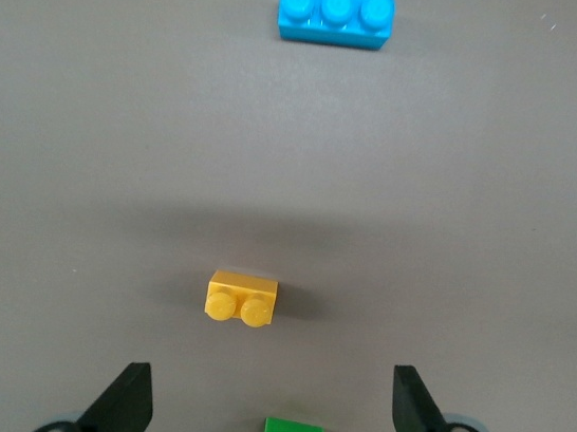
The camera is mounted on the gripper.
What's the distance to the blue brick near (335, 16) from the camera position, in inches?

About 12.7 inches

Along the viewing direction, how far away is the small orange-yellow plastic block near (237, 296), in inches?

About 14.7 inches

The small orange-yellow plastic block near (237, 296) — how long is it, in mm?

About 61 millimeters

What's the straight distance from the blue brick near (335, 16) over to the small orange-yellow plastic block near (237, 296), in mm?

About 251 millimeters

